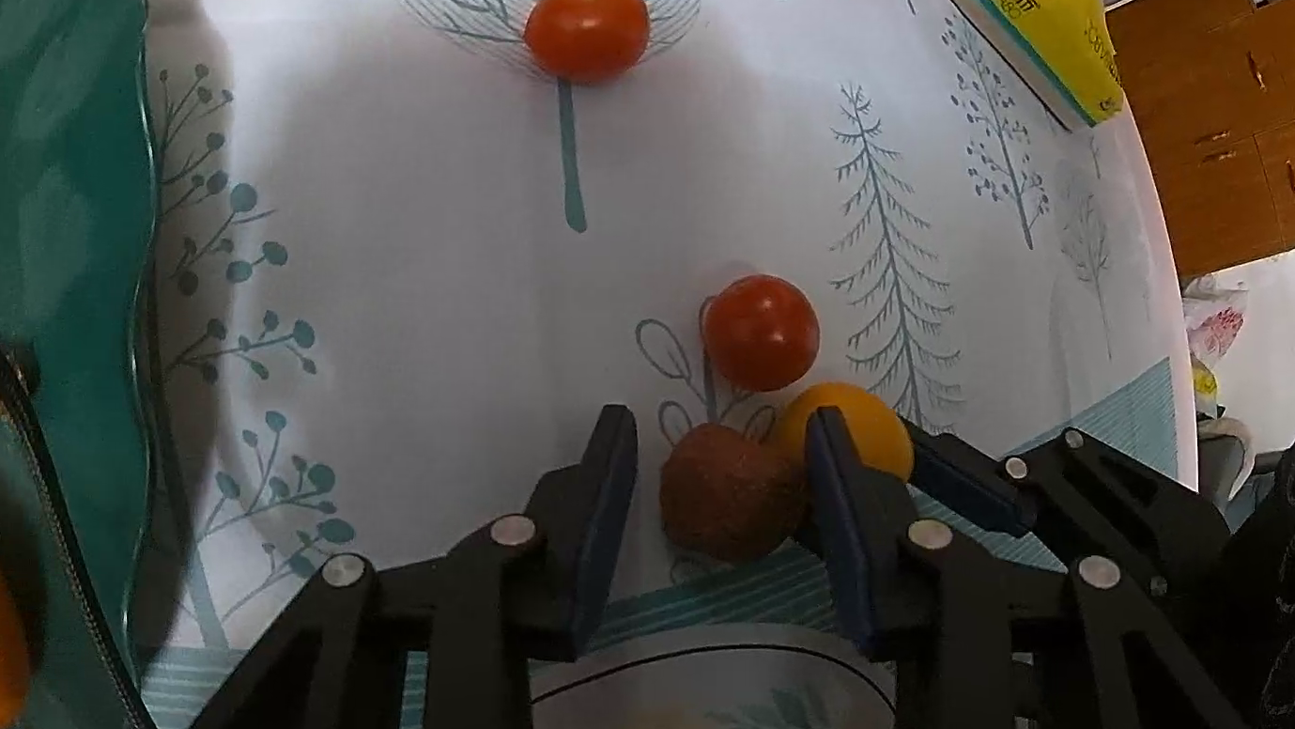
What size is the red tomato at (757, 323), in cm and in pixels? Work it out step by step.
Physical span ≈ 2.8 cm
Edge pixels: (739, 279), (783, 387)
Apparent span = √((783 - 739)² + (387 - 279)²) = 117 px
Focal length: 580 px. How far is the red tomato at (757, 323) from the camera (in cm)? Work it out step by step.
Depth = focal length × physical span / apparent span = 580 × 2.8 / 117 = 13.9 cm
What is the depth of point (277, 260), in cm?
9.5
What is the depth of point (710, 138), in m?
0.162
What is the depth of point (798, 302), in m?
0.134
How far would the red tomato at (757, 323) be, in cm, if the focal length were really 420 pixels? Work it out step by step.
Depth = focal length × physical span / apparent span = 420 × 2.8 / 117 = 10.1 cm
